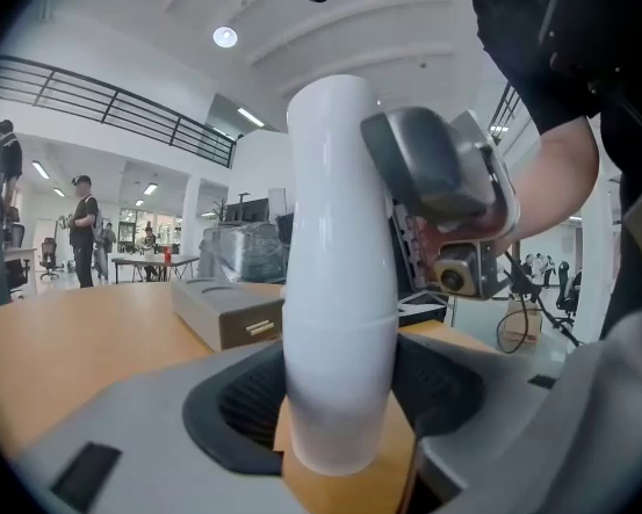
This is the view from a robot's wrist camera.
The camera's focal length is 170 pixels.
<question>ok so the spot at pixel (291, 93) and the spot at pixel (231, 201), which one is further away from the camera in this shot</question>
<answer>spot at pixel (291, 93)</answer>
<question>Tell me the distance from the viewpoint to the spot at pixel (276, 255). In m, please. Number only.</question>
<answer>1.87</answer>
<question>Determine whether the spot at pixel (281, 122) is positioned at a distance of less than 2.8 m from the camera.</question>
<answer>no</answer>
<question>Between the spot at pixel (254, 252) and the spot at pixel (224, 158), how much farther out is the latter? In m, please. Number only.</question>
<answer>3.59</answer>
